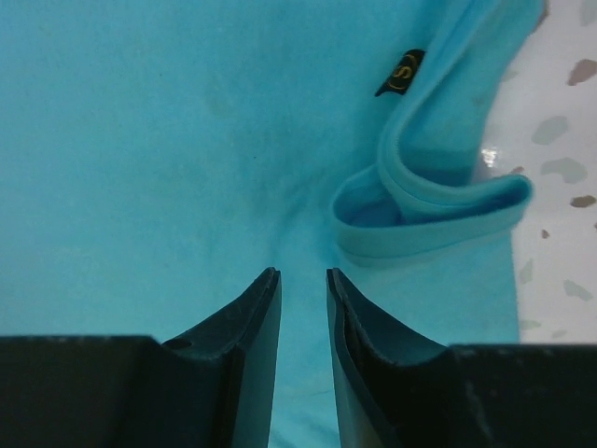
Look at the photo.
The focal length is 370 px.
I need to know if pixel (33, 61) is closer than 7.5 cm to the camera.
no
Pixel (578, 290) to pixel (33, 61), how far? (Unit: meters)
~0.289 m
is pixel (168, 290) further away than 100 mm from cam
yes
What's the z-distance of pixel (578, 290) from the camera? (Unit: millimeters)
~190 mm
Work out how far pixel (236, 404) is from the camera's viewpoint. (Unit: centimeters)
~6.1 cm
